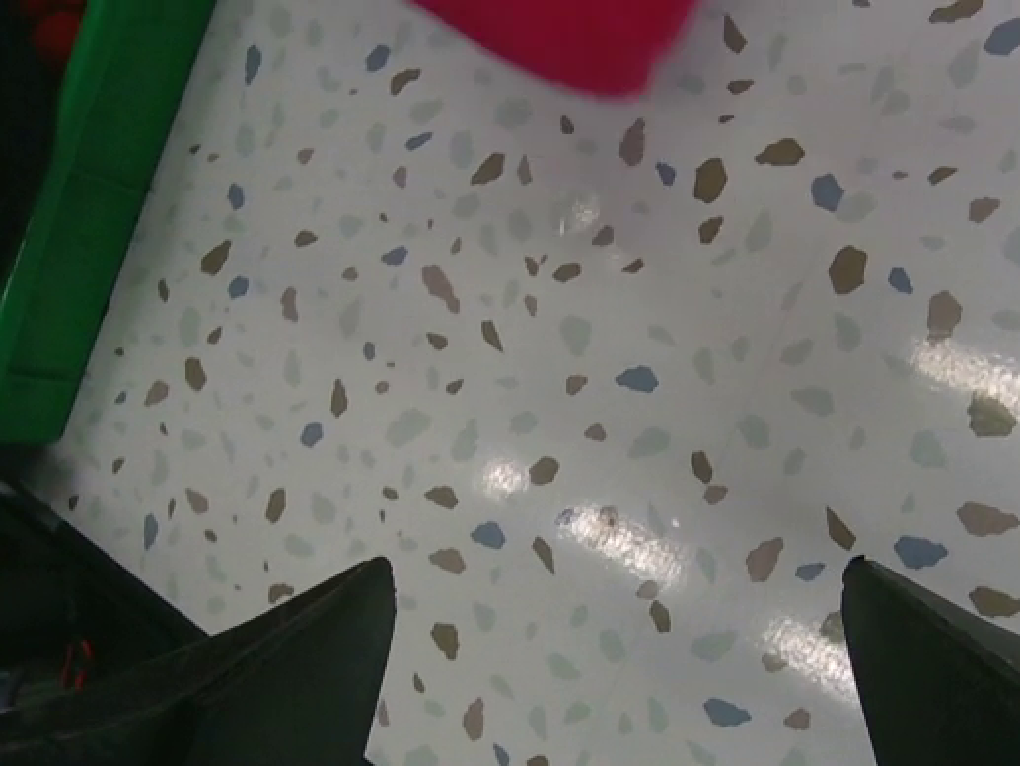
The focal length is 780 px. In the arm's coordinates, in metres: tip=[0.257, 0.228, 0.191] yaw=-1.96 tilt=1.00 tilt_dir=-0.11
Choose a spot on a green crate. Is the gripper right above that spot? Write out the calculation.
Green crate: at (137, 48)
Where the gripper would land: (794, 555)
Gap right in the image ≈ -0.337 m
Gap up in the image ≈ 0.268 m
Image right, in the arm's axes = (cos(yaw), sin(yaw)) = (cos(-1.96), sin(-1.96)) = (-0.379, -0.925)
Image up, in the arm's axes = (-sin(yaw), cos(yaw)) = (0.925, -0.379)
Move = gap right × image right + gap up × image up = -0.337 × (-0.379, -0.925) + 0.268 × (0.925, -0.379) = (0.376, 0.210) m
Goal = tip + move = (0.257, 0.228) + (0.376, 0.210) = (0.633, 0.438) m
Length of the move = √(0.376² + 0.210²) = 0.431 m
Lined up (within 0.02 m)? 0.431 ≥ 0.02, so no
